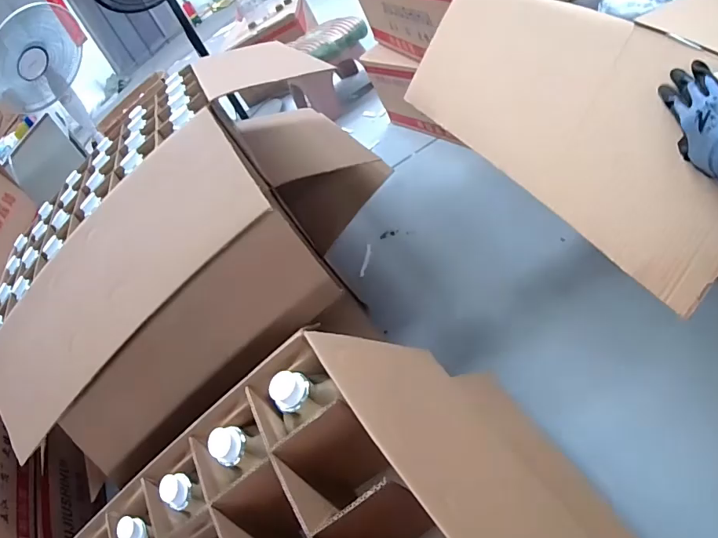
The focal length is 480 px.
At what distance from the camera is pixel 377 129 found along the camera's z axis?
5.508ft

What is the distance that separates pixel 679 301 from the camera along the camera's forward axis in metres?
0.422

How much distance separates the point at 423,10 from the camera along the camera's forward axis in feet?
3.240

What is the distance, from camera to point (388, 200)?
4.623 feet

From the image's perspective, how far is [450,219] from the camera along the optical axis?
3.794 feet

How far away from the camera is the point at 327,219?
992 mm

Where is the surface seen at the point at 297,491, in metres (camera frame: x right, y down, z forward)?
(-0.080, 0.242, 0.494)

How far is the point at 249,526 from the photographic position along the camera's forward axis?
52.9 cm

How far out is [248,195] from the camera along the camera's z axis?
2.181 ft

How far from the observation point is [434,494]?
16.35 inches

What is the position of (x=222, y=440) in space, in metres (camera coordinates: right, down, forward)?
(-0.180, 0.206, 0.560)

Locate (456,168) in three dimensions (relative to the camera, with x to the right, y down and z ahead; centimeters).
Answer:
(25.6, -27.5, 126.8)
